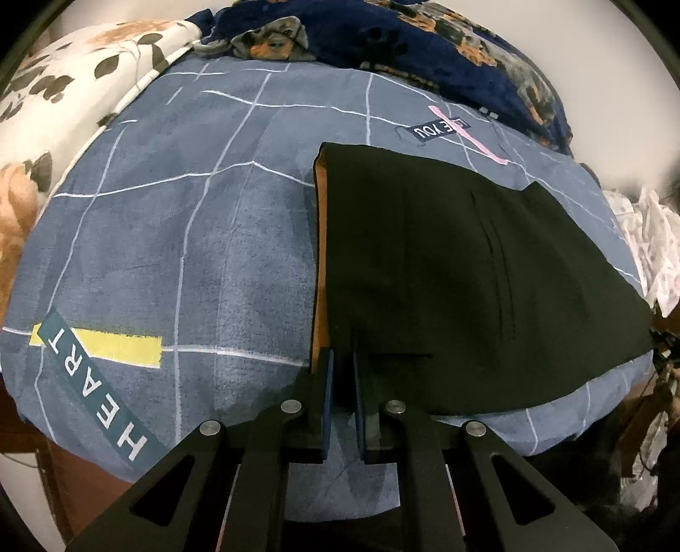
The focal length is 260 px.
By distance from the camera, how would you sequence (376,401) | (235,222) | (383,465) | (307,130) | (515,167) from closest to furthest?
1. (376,401)
2. (383,465)
3. (235,222)
4. (307,130)
5. (515,167)

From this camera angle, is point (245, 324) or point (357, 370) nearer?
point (357, 370)

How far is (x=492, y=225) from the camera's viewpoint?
0.526ft

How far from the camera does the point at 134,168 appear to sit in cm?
15.2

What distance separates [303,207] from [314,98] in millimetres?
170

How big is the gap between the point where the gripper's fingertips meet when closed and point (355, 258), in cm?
5.0

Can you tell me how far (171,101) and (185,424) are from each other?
31.8cm

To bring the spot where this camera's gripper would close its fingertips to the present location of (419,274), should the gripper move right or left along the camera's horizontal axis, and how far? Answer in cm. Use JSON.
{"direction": "right", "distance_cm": 4.3}

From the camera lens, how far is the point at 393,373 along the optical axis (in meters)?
0.124

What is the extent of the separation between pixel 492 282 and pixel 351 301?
0.089m

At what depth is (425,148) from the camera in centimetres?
23.7

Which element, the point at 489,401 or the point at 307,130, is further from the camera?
the point at 307,130

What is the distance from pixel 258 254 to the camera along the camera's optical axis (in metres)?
0.139

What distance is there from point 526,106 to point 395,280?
485mm

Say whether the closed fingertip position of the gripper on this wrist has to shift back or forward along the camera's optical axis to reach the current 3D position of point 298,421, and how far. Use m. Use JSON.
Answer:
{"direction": "back", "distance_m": 0.055}

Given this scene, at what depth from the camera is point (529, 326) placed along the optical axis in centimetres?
14.4

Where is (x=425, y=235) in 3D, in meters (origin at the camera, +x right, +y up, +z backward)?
(0.048, 0.030, -0.143)

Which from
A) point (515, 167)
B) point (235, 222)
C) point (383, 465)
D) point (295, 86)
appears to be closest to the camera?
point (383, 465)

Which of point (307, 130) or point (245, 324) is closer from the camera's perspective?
point (245, 324)

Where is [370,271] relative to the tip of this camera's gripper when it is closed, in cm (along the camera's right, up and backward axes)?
(1.5, 4.3, -0.4)

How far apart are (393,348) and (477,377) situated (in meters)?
0.056

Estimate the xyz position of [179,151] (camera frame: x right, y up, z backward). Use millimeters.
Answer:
(-134, 113, -165)

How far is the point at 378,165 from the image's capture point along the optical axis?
15.2cm

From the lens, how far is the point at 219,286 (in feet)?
0.422

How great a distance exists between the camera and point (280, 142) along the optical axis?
7.35 inches

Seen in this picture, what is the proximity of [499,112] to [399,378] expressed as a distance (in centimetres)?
49.2

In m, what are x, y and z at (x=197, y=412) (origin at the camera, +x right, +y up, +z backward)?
(-0.072, -0.063, -0.105)
